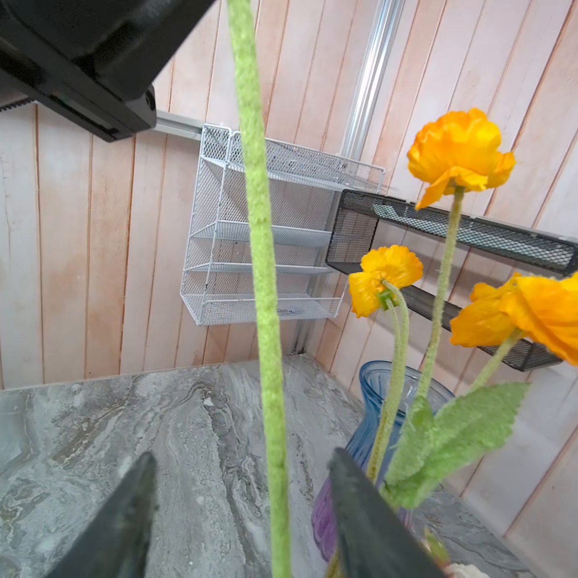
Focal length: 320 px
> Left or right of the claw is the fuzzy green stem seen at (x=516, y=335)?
right
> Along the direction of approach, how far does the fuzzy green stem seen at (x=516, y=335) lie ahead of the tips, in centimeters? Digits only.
5.6
